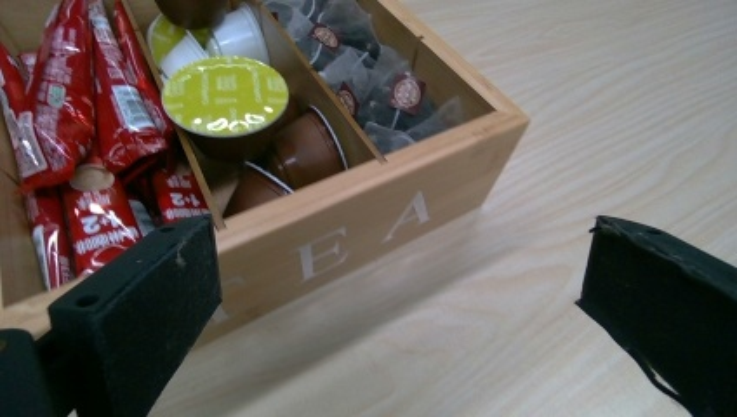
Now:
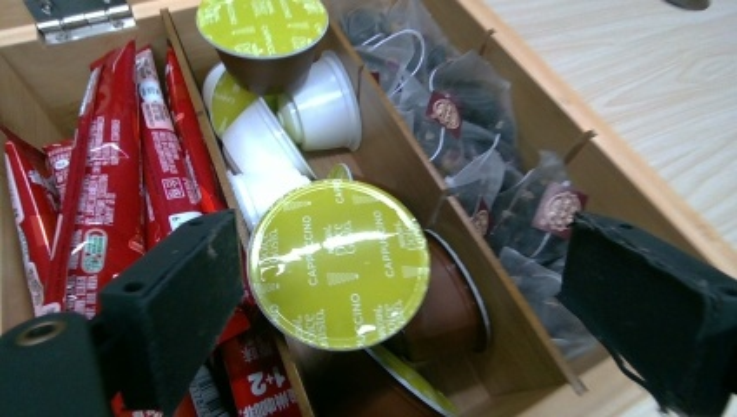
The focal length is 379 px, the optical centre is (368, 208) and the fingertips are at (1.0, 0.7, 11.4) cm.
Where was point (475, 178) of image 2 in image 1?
[343, 73]
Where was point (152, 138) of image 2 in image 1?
[100, 47]
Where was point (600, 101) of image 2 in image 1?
[475, 53]
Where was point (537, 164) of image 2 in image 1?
[390, 65]
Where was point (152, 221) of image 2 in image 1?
[99, 93]
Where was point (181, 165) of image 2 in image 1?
[123, 65]
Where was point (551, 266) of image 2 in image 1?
[404, 134]
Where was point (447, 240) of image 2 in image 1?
[319, 109]
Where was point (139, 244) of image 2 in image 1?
[90, 101]
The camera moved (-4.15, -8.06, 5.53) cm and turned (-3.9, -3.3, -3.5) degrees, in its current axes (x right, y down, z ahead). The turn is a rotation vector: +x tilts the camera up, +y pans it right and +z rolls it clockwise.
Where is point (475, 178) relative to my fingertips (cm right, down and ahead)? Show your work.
Match in image 1: (343, 73)
Lens distortion: small
Corrected for the turn = (343, 73) rotated by (3.9, 3.3, 3.5) degrees = (374, 43)
Shift in y = 43 - 178 = -135 px
Pixels from centre = 43 - 208 = -165 px
Depth = (focal length × move down - pixels from centre × move ahead) / shift = (379 × (-8.06) - (-165) × 5.53) / (-135) = (-3054.74 - (-912.45)) / (-135) = -2142.29 / (-135) = 15.9 cm
Right of the camera = (x - centre x) × depth / focal length = (475 - 368) × 15.9 / 379 = 4.5 cm
Down from the camera = (y - centre y) × depth / focal length = (178 - 208) × 15.9 / 379 = -1.3 cm
From the fingertips = (right, down, depth) - fingertips = (4.5, -1.3, 15.9) - (1.0, 0.7, 11.4) = (3.5, -2.0, 4.5) cm
Between the fingers? no
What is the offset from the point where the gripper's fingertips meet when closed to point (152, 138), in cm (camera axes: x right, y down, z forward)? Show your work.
Match in image 1: (100, 47)
Lens distortion: small
Corrected for the turn = (100, 47) rotated by (3.9, 3.3, 3.5) degrees = (134, 7)
Shift in y = 7 - 138 = -131 px
Pixels from centre = 7 - 208 = -201 px
Depth = (focal length × move down - pixels from centre × move ahead) / shift = (379 × (-8.06) - (-201) × 5.53) / (-131) = (-3054.74 - (-1111.53)) / (-131) = -1943.21 / (-131) = 14.8 cm
Right of the camera = (x - centre x) × depth / focal length = (152 - 368) × 14.8 / 379 = -8.4 cm
Down from the camera = (y - centre y) × depth / focal length = (138 - 208) × 14.8 / 379 = -2.7 cm
From the fingertips = (right, down, depth) - fingertips = (-8.4, -2.7, 14.8) - (1.0, 0.7, 11.4) = (-9.4, -3.4, 3.4) cm
Between the fingers? no
